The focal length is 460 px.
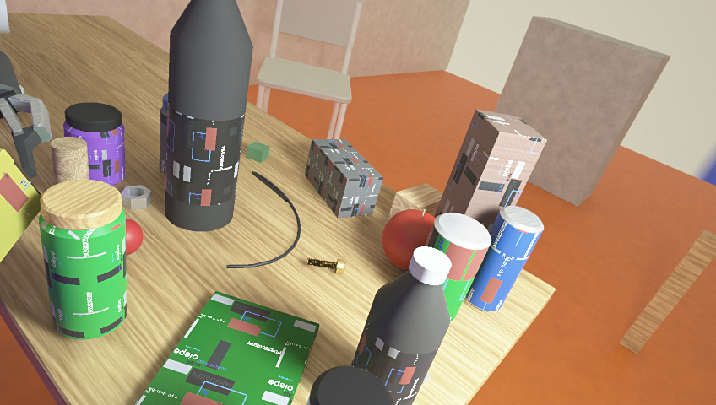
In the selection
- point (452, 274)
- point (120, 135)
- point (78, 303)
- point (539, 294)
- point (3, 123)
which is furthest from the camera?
point (3, 123)

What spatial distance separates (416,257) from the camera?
35.1 cm

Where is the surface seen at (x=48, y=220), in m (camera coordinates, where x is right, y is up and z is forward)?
(-0.238, -0.014, 0.356)

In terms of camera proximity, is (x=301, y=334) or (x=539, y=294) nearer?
(x=301, y=334)

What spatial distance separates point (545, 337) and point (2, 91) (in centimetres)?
178.6

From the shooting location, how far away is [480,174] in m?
0.559

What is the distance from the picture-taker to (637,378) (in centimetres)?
167.0

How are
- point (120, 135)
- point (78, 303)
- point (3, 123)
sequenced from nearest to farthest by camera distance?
point (78, 303) → point (120, 135) → point (3, 123)

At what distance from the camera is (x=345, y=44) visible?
2.370 meters

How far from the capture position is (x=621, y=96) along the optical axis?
8.325 ft

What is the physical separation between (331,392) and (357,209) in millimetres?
437

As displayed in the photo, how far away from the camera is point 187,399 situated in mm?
384

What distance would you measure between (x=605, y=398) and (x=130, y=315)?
1.615 metres

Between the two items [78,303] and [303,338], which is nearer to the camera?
[78,303]

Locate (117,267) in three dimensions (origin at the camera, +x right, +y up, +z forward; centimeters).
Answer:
(-20.9, -5.7, 40.2)

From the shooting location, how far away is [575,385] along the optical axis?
1570 mm

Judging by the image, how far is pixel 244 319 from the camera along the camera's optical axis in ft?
1.546

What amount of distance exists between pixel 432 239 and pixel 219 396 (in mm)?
264

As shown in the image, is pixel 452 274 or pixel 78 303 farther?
pixel 452 274

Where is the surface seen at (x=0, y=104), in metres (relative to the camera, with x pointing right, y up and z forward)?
(-0.299, 0.082, 0.387)

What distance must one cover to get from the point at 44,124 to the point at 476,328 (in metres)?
0.493

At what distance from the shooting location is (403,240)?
0.585m

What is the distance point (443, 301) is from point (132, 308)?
0.312 metres
